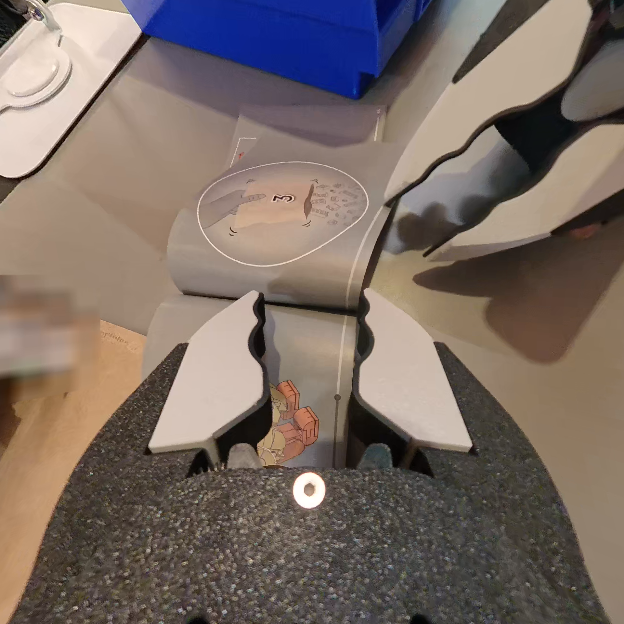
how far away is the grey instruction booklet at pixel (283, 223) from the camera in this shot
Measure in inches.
The camera sees the grey instruction booklet at pixel (283, 223) at a depth of 6.1 inches.
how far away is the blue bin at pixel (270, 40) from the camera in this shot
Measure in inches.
The camera sees the blue bin at pixel (270, 40) at a depth of 8.4 inches.
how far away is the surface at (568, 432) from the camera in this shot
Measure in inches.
The camera sees the surface at (568, 432) at a depth of 5.7 inches.
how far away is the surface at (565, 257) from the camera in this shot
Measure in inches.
The camera sees the surface at (565, 257) at a depth of 6.6 inches.
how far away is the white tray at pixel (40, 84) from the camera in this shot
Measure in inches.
The camera sees the white tray at pixel (40, 84) at a depth of 10.7 inches.
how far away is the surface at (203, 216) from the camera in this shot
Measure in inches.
The camera sees the surface at (203, 216) at a depth of 6.6 inches.
